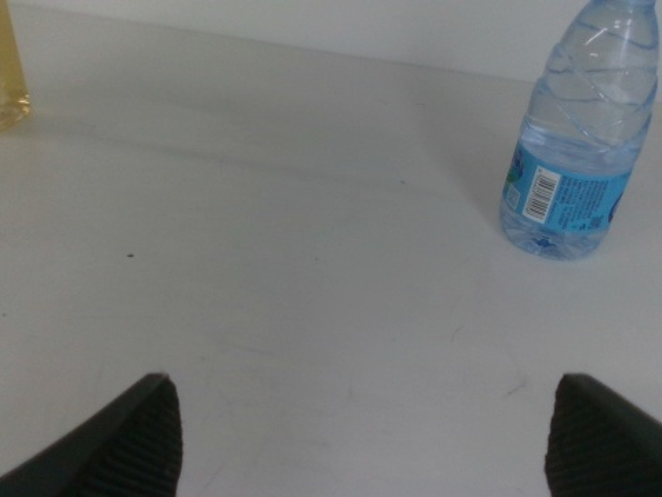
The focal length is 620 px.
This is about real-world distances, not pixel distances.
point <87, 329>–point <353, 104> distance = 11.9 in
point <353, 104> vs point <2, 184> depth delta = 5.1 in
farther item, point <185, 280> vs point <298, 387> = point <185, 280>
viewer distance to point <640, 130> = 12.8 in
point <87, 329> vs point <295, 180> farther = point <295, 180>
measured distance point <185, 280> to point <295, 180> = 4.7 in
